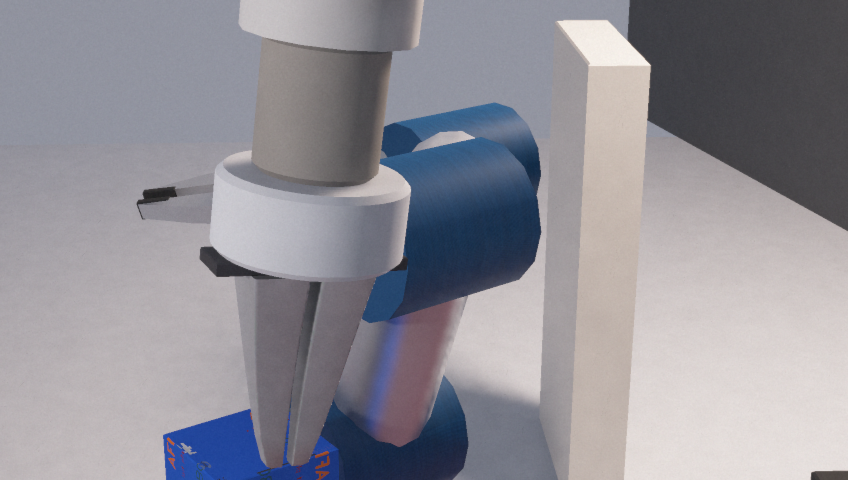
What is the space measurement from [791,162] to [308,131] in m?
4.308

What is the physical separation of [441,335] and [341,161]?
349 mm

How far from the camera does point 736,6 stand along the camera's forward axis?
15.973 feet

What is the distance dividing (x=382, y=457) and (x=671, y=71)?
4646 millimetres

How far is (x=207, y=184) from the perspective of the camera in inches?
45.96

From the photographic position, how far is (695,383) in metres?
3.333

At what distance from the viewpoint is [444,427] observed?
0.949 m

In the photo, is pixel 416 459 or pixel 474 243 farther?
pixel 416 459

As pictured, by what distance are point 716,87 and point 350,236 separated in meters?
4.695

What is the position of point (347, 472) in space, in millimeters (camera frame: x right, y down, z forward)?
(-51, 154, 901)

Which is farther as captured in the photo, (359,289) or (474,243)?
(474,243)

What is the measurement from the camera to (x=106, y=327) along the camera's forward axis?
362.8cm

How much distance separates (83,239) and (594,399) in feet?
6.968

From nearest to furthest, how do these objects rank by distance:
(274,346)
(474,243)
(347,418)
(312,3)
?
(312,3) < (274,346) < (474,243) < (347,418)

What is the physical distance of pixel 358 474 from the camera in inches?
35.69

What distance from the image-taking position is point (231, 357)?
3.458 meters

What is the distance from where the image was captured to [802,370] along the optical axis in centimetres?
340.5

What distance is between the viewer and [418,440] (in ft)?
3.069

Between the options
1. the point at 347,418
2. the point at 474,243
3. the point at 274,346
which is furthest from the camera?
the point at 347,418

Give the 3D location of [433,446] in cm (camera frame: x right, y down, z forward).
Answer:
(0.7, 14.3, 94.4)

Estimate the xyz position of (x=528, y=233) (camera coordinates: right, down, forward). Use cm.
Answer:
(6.5, -0.4, 84.6)

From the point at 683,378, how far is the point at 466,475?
2.384ft

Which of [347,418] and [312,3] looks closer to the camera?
[312,3]
